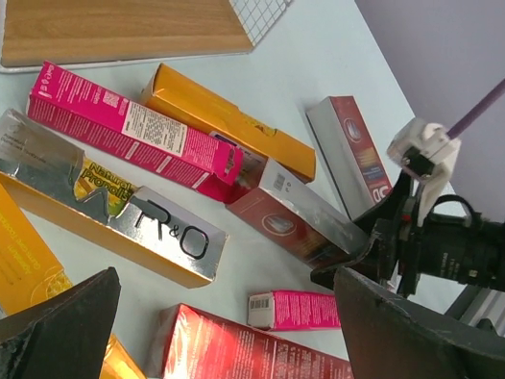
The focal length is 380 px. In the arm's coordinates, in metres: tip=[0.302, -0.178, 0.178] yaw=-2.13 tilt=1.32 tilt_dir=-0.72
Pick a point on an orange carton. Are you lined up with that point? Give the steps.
Orange carton: at (6, 254)
Where the gripper would land if it went straight down: (108, 331)
Gap right in the image ≈ -0.078 m
Gap up in the image ≈ 0.034 m
Image right, in the arm's axes = (cos(yaw), sin(yaw)) = (cos(-2.13), sin(-2.13)) = (-0.531, -0.848)
Image up, in the arm's axes = (-sin(yaw), cos(yaw)) = (0.848, -0.531)
Move = gap right × image right + gap up × image up = -0.078 × (-0.531, -0.848) + 0.034 × (0.848, -0.531) = (0.070, 0.048) m
New position = tip + move = (0.302, -0.178) + (0.070, 0.048) = (0.372, -0.130) m
Length of the move = √(0.070² + 0.048²) = 0.085 m
Lined up (within 0.02 m)? 0.085 ≥ 0.02, so no
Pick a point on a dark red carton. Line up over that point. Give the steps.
Dark red carton: at (254, 366)
Where the gripper would land if it went straight down: (108, 331)
Gap right in the image ≈ 0.110 m
Gap up in the image ≈ -0.023 m
Image right, in the arm's axes = (cos(yaw), sin(yaw)) = (cos(-2.13), sin(-2.13)) = (-0.531, -0.848)
Image up, in the arm's axes = (-sin(yaw), cos(yaw)) = (0.848, -0.531)
Move = gap right × image right + gap up × image up = 0.110 × (-0.531, -0.848) + (-0.023) × (0.848, -0.531) = (-0.078, -0.081) m
New position = tip + move = (0.302, -0.178) + (-0.078, -0.081) = (0.224, -0.259) m
Length of the move = √((-0.078)² + (-0.081)²) = 0.112 m
Already lined up (within 0.02 m)? 0.112 ≥ 0.02, so no
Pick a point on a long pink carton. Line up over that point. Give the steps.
Long pink carton: at (131, 130)
Where the gripper would land if it went straight down: (108, 331)
Gap right in the image ≈ -0.009 m (measured parallel to the ground, though from here the point appears right of the landing spot)
Gap up in the image ≈ 0.158 m
Image right, in the arm's axes = (cos(yaw), sin(yaw)) = (cos(-2.13), sin(-2.13)) = (-0.531, -0.848)
Image up, in the arm's axes = (-sin(yaw), cos(yaw)) = (0.848, -0.531)
Move = gap right × image right + gap up × image up = -0.009 × (-0.531, -0.848) + 0.158 × (0.848, -0.531) = (0.139, -0.076) m
New position = tip + move = (0.302, -0.178) + (0.139, -0.076) = (0.441, -0.254) m
Length of the move = √(0.139² + (-0.076)²) = 0.158 m
Already lined up (within 0.02 m)? 0.158 ≥ 0.02, so no
